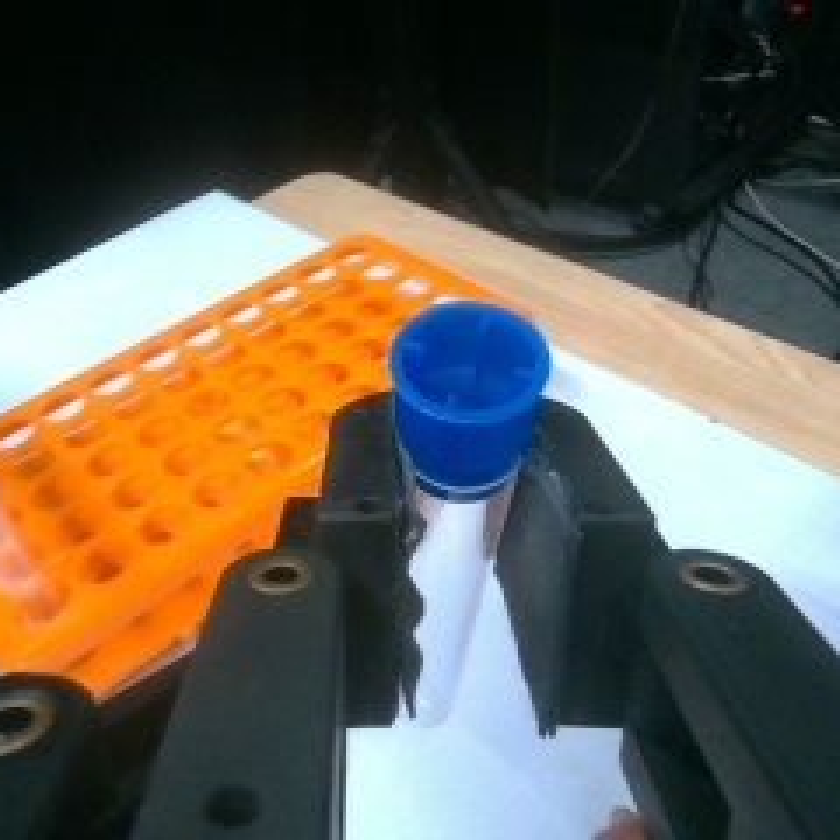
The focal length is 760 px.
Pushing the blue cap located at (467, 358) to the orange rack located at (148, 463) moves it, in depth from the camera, farther
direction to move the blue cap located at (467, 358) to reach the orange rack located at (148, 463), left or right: left
